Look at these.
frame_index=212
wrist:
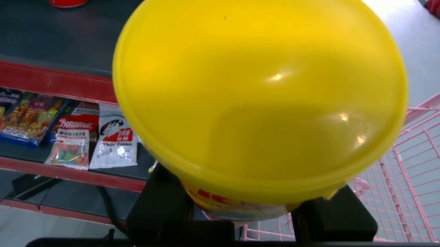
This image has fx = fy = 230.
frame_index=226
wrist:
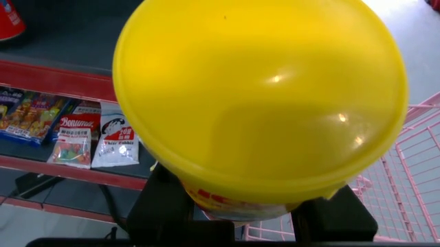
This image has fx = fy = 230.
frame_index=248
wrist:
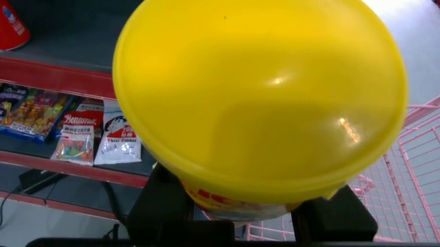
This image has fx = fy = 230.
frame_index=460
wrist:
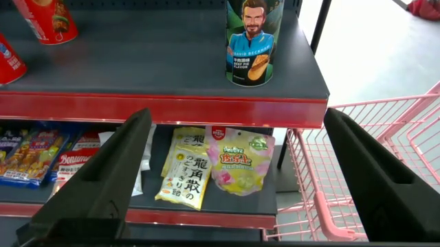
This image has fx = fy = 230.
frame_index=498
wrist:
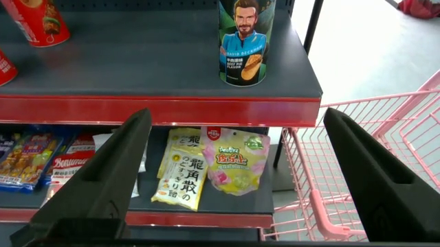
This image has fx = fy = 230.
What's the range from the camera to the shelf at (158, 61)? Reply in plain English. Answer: The estimated depth of the shelf at (158, 61) from the camera is 35.4 cm.
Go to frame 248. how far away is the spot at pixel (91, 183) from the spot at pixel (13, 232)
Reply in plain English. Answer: Straight-line distance, the spot at pixel (13, 232) to the spot at pixel (91, 183): 37.5 cm.
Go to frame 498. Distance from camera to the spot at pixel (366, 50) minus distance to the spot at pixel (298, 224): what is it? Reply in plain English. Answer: The distance from the camera to the spot at pixel (366, 50) minus the distance to the spot at pixel (298, 224) comes out to 118.3 cm.
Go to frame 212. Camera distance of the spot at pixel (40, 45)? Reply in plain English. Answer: The estimated depth of the spot at pixel (40, 45) from the camera is 35.1 cm.
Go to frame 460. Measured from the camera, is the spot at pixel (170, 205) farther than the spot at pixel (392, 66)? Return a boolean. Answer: False
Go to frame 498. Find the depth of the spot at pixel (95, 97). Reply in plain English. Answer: The range from the camera to the spot at pixel (95, 97) is 30.1 cm.
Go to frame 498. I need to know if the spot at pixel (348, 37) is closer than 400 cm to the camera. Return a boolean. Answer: True
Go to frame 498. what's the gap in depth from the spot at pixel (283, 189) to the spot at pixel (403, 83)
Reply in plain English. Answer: The spot at pixel (403, 83) is more remote from the camera than the spot at pixel (283, 189) by 74.1 cm.
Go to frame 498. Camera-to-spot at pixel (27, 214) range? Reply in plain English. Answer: Looking through the camera, the spot at pixel (27, 214) is about 64.5 cm away.
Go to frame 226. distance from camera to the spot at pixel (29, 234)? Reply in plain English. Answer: The camera's distance to the spot at pixel (29, 234) comes out to 100.8 cm.
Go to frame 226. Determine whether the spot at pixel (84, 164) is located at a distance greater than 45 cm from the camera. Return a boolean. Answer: True
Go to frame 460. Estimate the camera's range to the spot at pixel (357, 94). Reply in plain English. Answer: As far as I can tell, the spot at pixel (357, 94) is 184.1 cm from the camera.
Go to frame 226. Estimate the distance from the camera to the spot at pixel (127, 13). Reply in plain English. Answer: The camera is separated from the spot at pixel (127, 13) by 41.4 cm.
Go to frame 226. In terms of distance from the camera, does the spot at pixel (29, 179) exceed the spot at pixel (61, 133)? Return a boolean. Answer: True
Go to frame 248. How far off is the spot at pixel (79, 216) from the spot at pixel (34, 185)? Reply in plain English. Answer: The direct distance between the spot at pixel (34, 185) and the spot at pixel (79, 216) works out to 23.5 cm.
